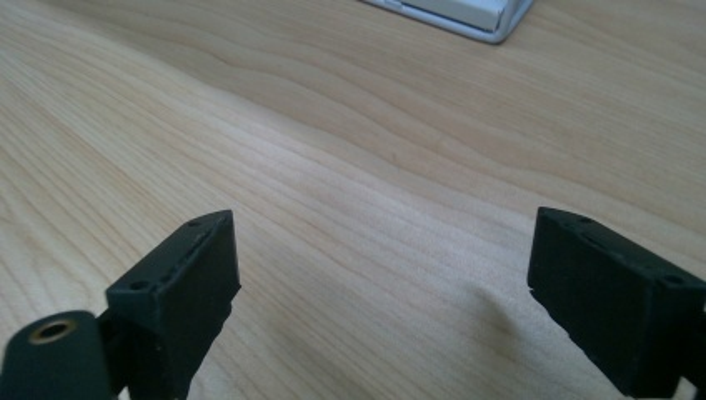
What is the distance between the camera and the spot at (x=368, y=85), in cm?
16.2 centimetres.
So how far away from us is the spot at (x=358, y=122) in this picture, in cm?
15.1 centimetres.
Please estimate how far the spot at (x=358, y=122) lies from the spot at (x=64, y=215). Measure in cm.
11.7 centimetres.
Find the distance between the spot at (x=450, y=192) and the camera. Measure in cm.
13.2 centimetres.
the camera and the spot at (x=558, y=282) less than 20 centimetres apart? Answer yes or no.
Yes.
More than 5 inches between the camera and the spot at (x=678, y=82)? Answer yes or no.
Yes.
